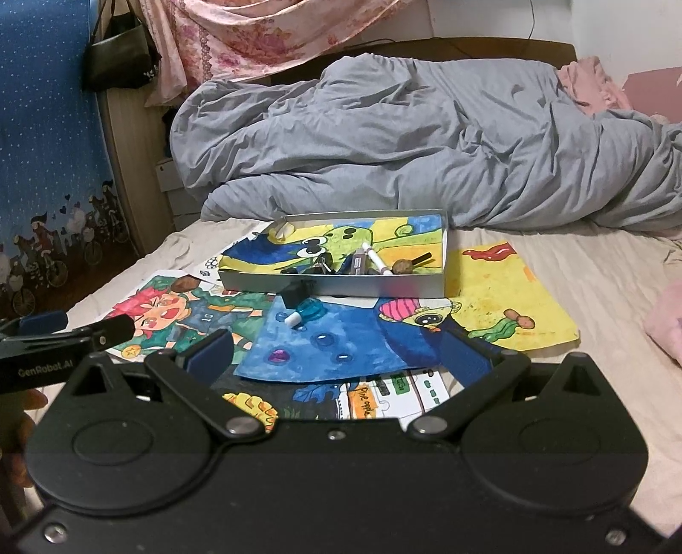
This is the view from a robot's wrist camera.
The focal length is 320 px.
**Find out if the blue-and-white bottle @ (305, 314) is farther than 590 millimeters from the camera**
No.

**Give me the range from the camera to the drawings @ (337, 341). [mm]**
Around 347 millimeters.

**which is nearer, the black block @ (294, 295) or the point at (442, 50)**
The black block @ (294, 295).

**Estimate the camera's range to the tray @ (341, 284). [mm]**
The camera is 414 millimeters from the tray @ (341, 284).

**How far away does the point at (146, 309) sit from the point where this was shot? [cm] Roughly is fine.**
Close to 46 centimeters.

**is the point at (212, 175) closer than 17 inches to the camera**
No.

